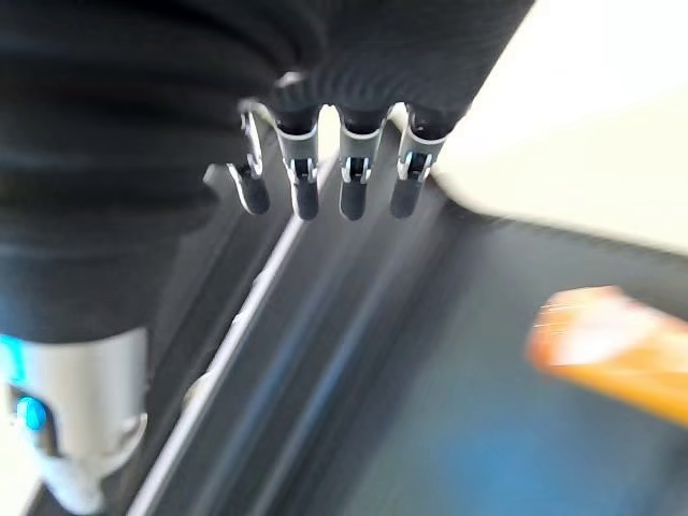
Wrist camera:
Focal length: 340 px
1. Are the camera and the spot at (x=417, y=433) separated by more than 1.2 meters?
No.
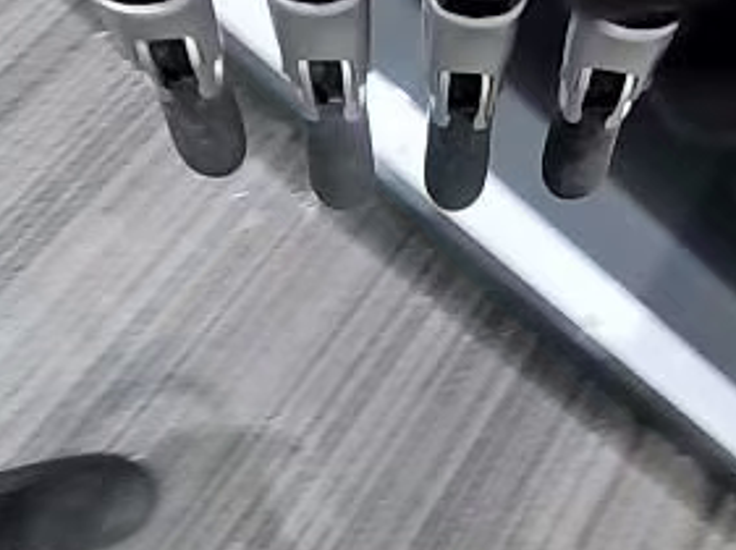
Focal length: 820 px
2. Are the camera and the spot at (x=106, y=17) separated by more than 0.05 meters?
Yes.
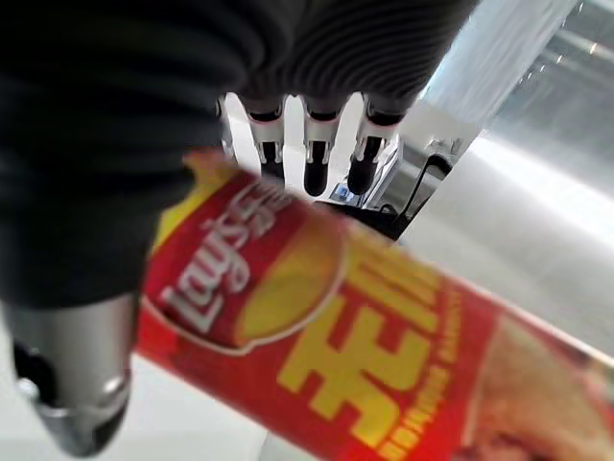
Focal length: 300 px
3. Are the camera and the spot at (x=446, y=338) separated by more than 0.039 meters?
Yes.
